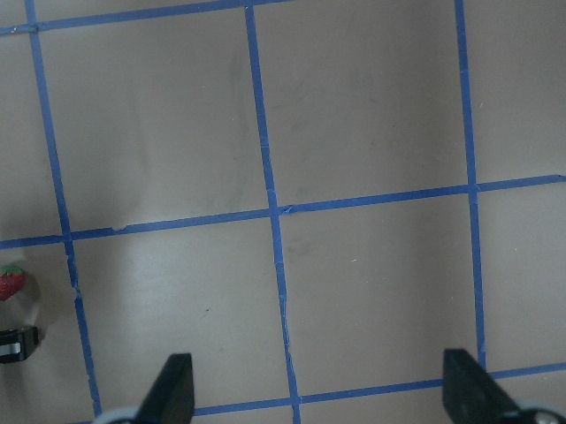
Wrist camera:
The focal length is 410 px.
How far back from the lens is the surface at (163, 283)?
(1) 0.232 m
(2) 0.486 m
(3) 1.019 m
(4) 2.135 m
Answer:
(2)
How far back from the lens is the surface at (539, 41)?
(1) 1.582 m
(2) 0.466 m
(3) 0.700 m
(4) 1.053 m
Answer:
(2)
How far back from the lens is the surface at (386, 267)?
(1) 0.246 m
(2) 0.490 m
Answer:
(2)
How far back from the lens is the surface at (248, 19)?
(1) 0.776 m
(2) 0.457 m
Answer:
(2)
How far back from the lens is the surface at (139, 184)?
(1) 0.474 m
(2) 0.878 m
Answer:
(1)
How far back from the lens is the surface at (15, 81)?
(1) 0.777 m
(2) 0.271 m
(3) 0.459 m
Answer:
(3)
